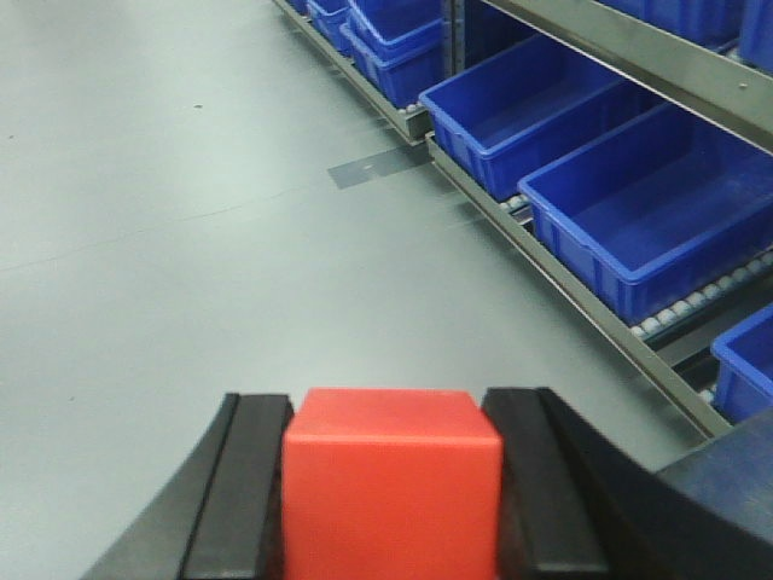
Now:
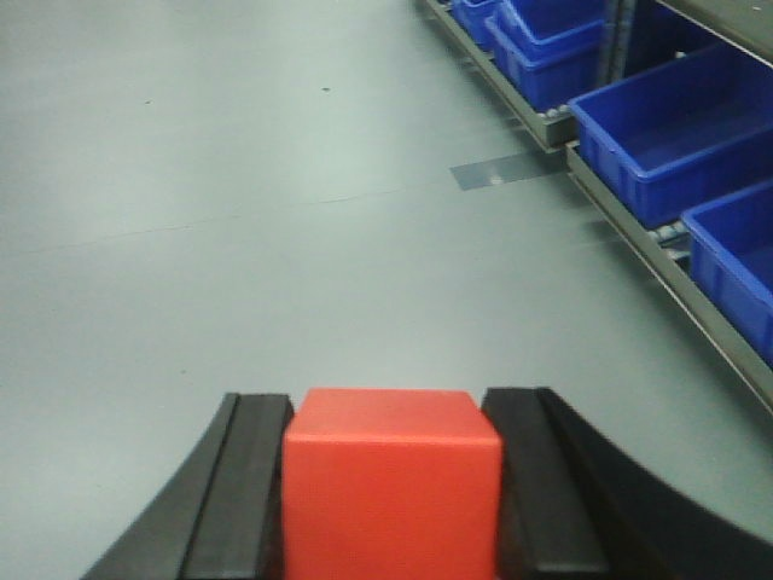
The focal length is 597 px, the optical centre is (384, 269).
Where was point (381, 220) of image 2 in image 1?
[264, 225]
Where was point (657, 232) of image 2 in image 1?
[507, 203]
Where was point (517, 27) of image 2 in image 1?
[367, 30]
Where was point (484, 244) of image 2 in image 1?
[364, 235]
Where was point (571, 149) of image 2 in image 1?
[430, 139]
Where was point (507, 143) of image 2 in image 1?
[379, 141]
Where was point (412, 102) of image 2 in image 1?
[285, 111]
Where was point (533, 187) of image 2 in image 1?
[404, 179]
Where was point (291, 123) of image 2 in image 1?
[166, 142]
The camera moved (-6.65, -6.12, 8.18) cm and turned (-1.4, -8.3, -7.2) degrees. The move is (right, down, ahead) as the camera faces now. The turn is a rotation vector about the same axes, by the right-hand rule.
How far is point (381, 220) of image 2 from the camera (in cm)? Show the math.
In image 1: (264, 225)
Lens distortion: small
Without the rotation = (264, 225) rotated by (1.4, 8.3, 7.2) degrees = (359, 202)
Parallax in x = 359 - 381 = -22 px
Pixels from centre = 359 - 384 = -25 px
Depth = (focal length * move right - pixels from centre * move ahead) / parallax = (597 * (-6.65) - (-25) * 8.18) / (-22) = (-3970.05 - (-204.5)) / (-22) = -3765.55 / (-22) = 171.2 cm
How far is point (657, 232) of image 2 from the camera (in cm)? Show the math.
In image 1: (507, 203)
Lens distortion: small
Without the rotation = (507, 203) rotated by (1.4, 8.3, 7.2) degrees = (610, 207)
Parallax in x = 610 - 657 = -47 px
Pixels from centre = 610 - 384 = 226 px
Depth = (focal length * move right - pixels from centre * move ahead) / parallax = (597 * (-6.65) - 226 * 8.18) / (-47) = (-3970.05 - 1848.68) / (-47) = -5818.73 / (-47) = 123.8 cm
